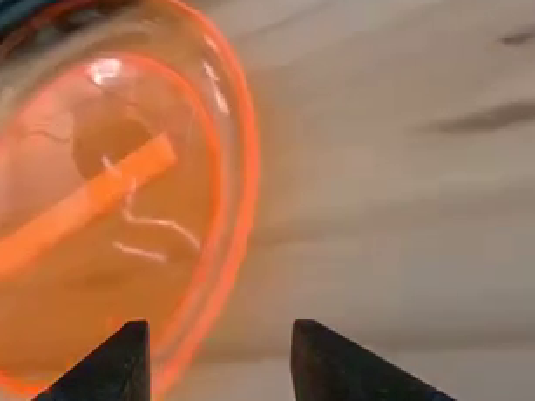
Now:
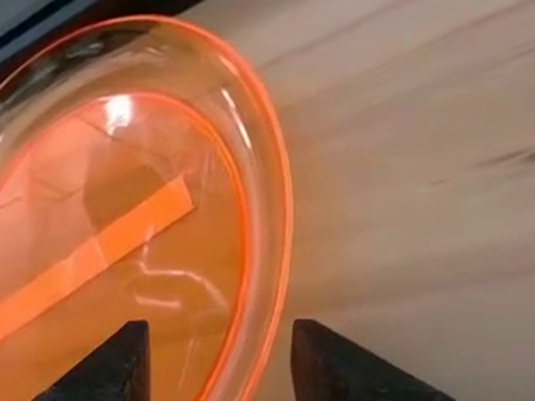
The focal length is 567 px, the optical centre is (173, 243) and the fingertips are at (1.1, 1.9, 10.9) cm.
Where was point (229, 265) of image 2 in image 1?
[203, 213]
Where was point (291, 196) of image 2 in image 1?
[258, 153]
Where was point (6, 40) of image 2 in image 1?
[12, 5]
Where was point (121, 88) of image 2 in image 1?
[114, 51]
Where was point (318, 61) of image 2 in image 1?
[281, 38]
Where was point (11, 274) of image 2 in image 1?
[14, 212]
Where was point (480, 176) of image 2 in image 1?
[415, 140]
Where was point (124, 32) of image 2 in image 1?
[118, 3]
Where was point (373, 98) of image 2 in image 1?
[326, 72]
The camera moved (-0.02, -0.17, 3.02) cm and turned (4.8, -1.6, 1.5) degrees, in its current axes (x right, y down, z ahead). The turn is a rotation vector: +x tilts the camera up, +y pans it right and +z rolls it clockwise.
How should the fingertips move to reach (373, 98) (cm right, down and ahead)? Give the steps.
Same point in image 1: (326, 72)
Lens distortion: small
With the camera's turn undone = (326, 72) rotated by (-4.8, 1.6, -1.5) degrees = (336, 117)
Parallax in x = 336 - 373 = -37 px
Pixels from centre = 336 - 173 = 163 px
Depth = (focal length * move right - pixels from centre * move ahead) / parallax = (567 * (-0.02) - 163 * 3.02) / (-37) = (-11.34 - 492.26) / (-37) = -503.6 / (-37) = 13.6 cm
Right of the camera = (x - centre x) * depth / focal length = (373 - 173) * 13.6 / 567 = 4.8 cm
Down from the camera = (y - centre y) * depth / focal length = (98 - 243) * 13.6 / 567 = -3.5 cm
From the fingertips = (right, down, depth) - fingertips = (4.8, -3.5, 13.6) - (1.1, 1.9, 10.9) = (3.7, -5.4, 2.7) cm
Between the fingers? no
